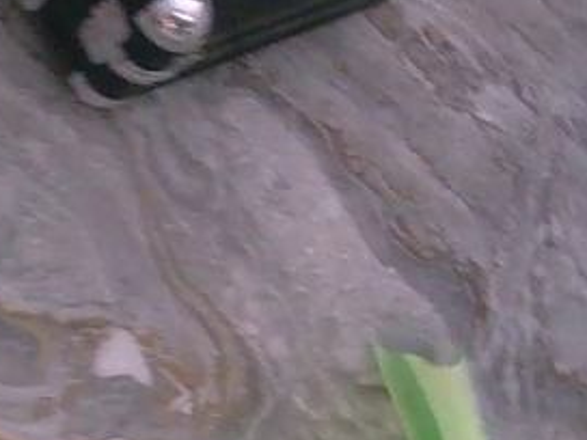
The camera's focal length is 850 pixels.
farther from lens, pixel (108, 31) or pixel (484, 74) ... Pixel (484, 74)
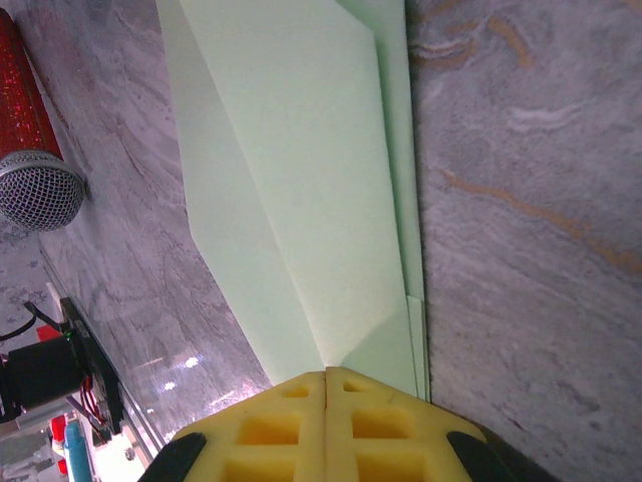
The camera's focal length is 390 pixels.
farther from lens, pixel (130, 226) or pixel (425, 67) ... Pixel (130, 226)
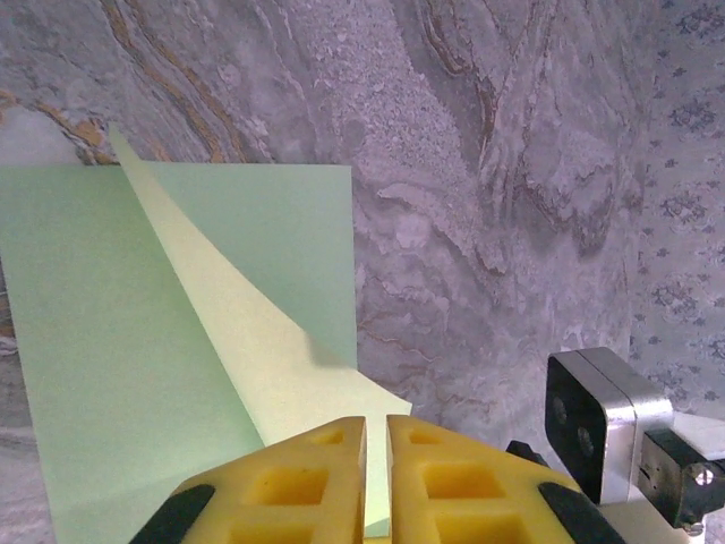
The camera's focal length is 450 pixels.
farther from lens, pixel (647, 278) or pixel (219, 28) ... Pixel (647, 278)
